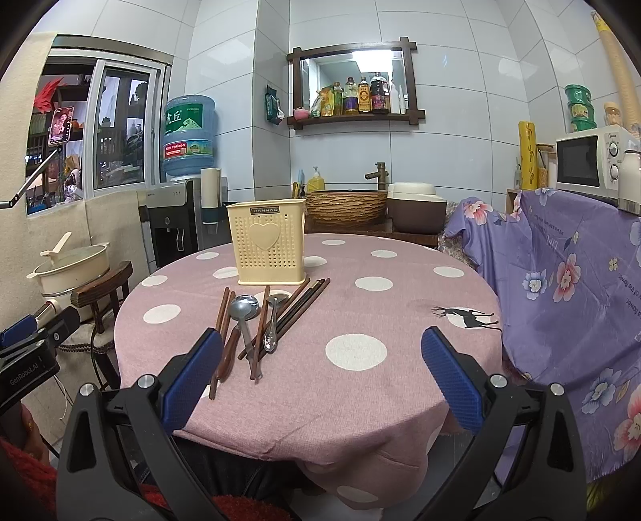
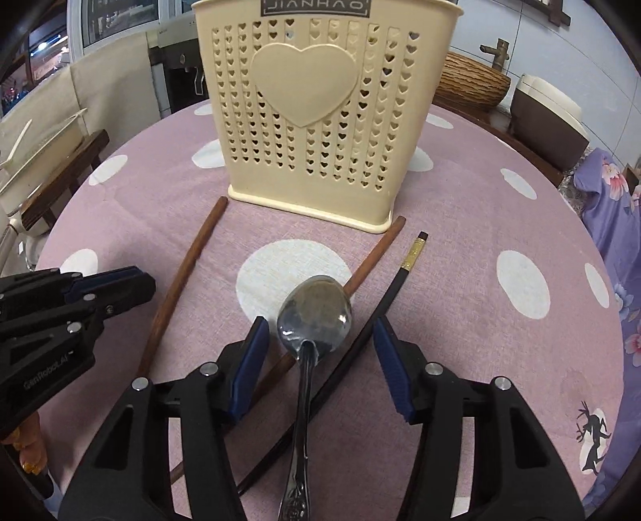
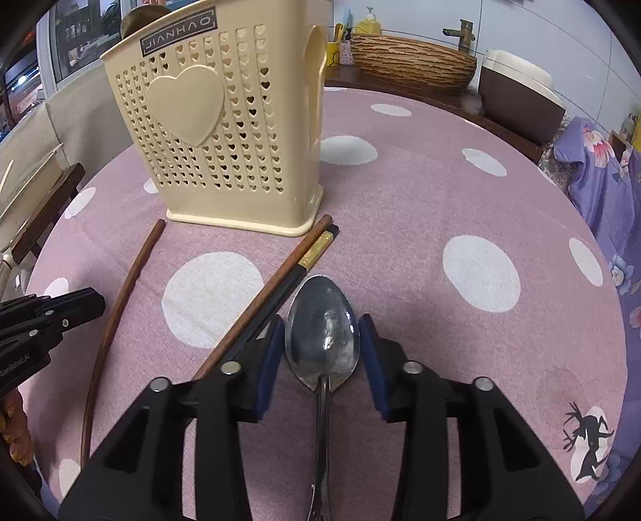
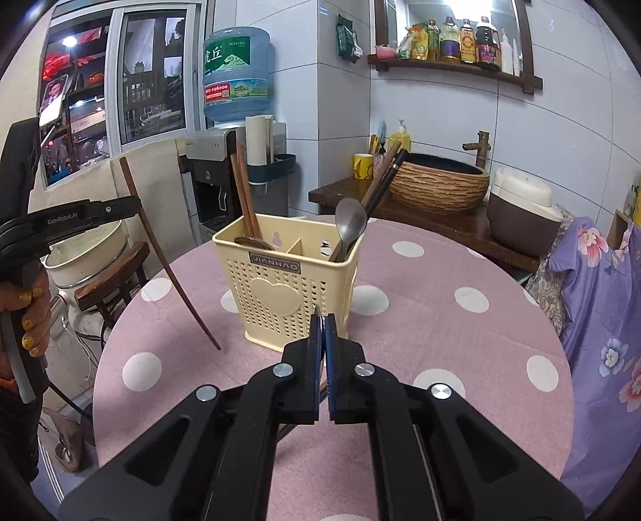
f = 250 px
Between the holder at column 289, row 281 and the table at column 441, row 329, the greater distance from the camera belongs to the table.
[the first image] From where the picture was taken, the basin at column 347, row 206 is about 95 centimetres away.
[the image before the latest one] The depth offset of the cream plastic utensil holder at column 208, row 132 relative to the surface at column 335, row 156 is -13 centimetres.
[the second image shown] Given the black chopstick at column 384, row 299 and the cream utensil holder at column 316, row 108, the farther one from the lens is the black chopstick.
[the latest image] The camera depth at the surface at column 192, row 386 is 24 centimetres.
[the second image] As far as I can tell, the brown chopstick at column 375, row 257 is 16 centimetres from the camera.
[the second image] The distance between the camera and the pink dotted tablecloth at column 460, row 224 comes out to 19 centimetres.
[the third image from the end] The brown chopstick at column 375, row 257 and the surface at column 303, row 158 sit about 8 centimetres from each other.
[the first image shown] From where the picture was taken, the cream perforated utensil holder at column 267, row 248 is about 44 centimetres away.
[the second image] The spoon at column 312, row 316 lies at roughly 12 centimetres from the camera.
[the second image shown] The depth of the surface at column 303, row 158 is 14 centimetres.
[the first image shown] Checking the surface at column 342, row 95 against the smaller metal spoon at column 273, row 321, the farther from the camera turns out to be the surface at column 342, row 95.
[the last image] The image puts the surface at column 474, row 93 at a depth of 69 centimetres.
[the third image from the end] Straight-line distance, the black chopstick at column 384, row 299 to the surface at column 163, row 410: 12 centimetres.
